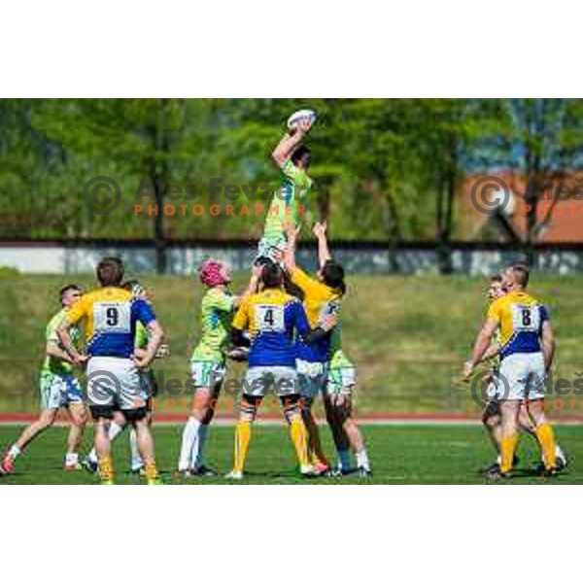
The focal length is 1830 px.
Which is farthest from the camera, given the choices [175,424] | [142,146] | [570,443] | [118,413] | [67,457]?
[142,146]

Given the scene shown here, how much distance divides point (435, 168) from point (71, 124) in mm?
9202

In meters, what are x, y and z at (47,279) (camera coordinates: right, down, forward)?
(-5.69, -0.28, 42.56)

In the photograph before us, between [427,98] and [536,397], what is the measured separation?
25.5 m

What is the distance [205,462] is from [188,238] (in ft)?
80.6

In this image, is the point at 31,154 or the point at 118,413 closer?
the point at 118,413

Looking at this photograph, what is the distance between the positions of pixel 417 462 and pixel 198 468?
2926mm

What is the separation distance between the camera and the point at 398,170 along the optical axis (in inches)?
1784

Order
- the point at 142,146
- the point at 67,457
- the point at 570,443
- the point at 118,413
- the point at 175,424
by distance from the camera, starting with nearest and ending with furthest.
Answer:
the point at 118,413 → the point at 67,457 → the point at 570,443 → the point at 175,424 → the point at 142,146

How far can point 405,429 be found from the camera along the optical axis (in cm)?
2853

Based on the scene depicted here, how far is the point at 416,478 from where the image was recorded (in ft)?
60.3

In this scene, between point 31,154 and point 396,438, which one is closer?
point 396,438

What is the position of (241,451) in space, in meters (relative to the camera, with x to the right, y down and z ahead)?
(-0.49, 1.58, 18.06)

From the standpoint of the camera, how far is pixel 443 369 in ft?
119

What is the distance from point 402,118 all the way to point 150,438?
28.3m

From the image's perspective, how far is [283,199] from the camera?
62.0 feet

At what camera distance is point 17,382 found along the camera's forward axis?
116 ft

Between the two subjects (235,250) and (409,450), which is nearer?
(409,450)

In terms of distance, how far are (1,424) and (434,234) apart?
22.5 m

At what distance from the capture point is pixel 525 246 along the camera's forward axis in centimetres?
4653

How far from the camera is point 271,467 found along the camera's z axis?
65.8 feet

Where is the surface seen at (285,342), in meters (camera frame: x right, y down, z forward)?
(-0.06, 0.51, 18.12)

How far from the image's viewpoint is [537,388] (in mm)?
18938
